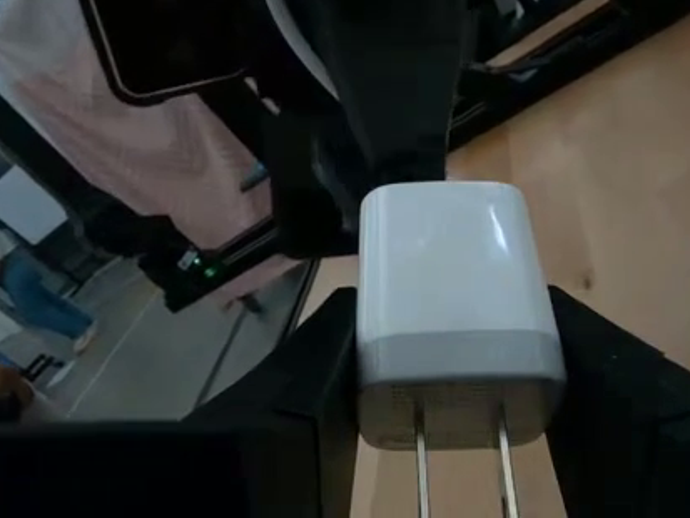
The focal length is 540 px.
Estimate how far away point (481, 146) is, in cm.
47.2
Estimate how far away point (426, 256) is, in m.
0.090
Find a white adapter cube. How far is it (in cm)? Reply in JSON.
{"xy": [453, 301], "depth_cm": 8.5}
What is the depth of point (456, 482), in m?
0.232
